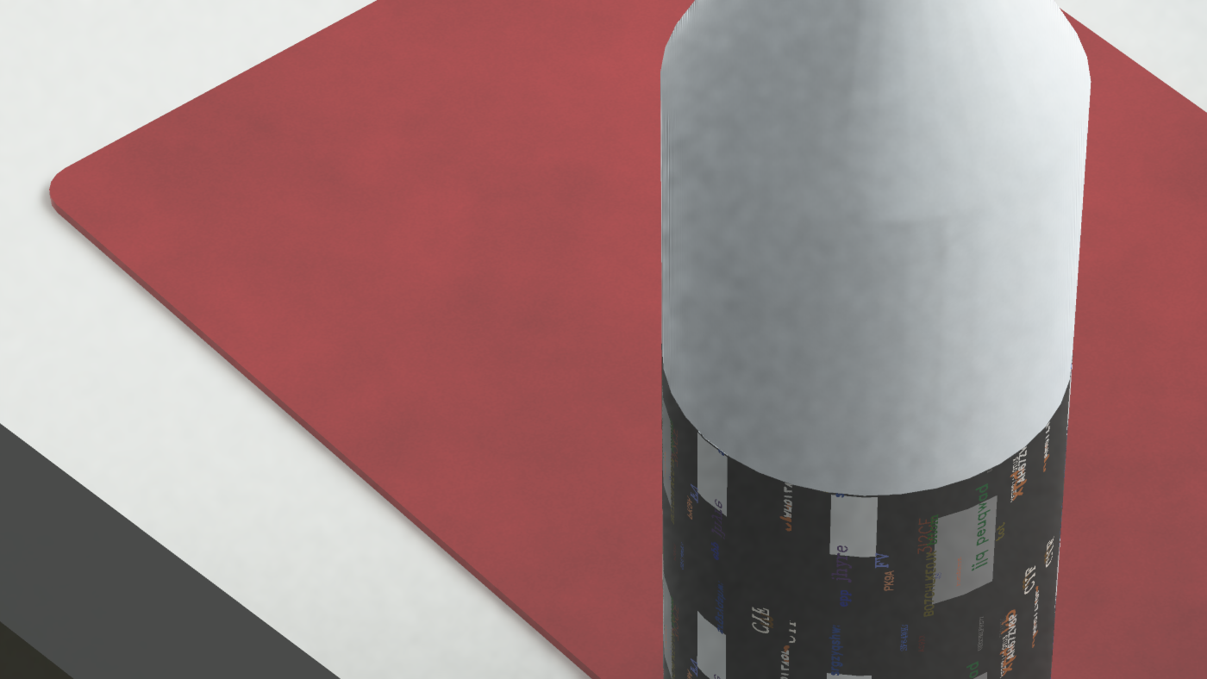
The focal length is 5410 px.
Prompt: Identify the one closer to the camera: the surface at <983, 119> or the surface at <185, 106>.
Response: The surface at <983, 119>

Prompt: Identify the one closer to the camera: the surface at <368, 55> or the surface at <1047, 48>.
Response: The surface at <1047, 48>

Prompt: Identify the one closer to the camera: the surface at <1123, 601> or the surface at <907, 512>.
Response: The surface at <907, 512>

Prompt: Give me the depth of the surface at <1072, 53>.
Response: 1099 mm

